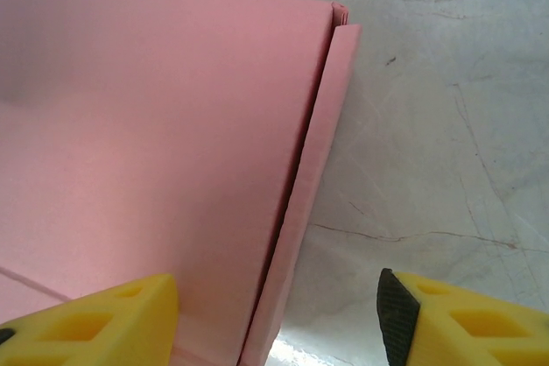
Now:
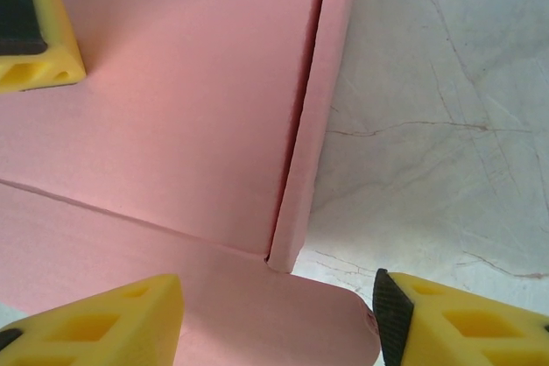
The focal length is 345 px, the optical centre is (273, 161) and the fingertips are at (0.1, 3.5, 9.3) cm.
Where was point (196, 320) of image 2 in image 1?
out of view
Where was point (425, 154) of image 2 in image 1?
[452, 266]
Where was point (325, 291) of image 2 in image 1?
out of view
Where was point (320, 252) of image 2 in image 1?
[336, 358]
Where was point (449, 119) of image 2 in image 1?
[477, 233]
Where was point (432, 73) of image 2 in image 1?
[460, 186]
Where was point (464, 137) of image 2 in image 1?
[492, 253]
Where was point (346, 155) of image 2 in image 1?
[369, 259]
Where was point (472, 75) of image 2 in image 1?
[501, 192]
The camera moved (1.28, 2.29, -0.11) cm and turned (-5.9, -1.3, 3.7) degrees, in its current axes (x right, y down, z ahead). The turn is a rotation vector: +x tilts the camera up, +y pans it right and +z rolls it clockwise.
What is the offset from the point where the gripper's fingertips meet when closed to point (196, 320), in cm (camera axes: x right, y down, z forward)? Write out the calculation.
Match in image 1: out of view, so can't triangulate
Depth by eye ≈ 10.5 cm
Right of the camera = (x - centre x) · depth / focal length = (196 - 273) · 10.5 / 345 = -2.3 cm
Down from the camera = (y - centre y) · depth / focal length = (320 - 161) · 10.5 / 345 = 4.8 cm
From the fingertips = (right, down, depth) - fingertips = (-2.3, 4.8, 10.5) - (0.1, 3.5, 9.3) = (-2.4, 1.3, 1.2) cm
Would closing now pinch that exact spot? maybe
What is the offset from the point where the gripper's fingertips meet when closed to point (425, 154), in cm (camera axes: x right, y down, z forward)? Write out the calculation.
Match in image 1: (452, 266)
Lens distortion: small
With the camera's turn undone = (452, 266) rotated by (5.9, 1.3, -3.7) degrees = (463, 218)
Shift in y = 218 - 154 = 64 px
Pixels from centre = 218 - 161 = 57 px
Depth = (focal length · move down - pixels from centre · move ahead) / shift = (345 · 2.29 - 57 · (-0.11)) / 64 = (790.05 - (-6.27)) / 64 = 796.32 / 64 = 12.4 cm
Right of the camera = (x - centre x) · depth / focal length = (425 - 273) · 12.4 / 345 = 5.5 cm
Down from the camera = (y - centre y) · depth / focal length = (154 - 161) · 12.4 / 345 = -0.3 cm
From the fingertips = (right, down, depth) - fingertips = (5.5, -0.3, 12.4) - (0.1, 3.5, 9.3) = (5.4, -3.8, 3.1) cm
Would closing now pinch that exact spot? no
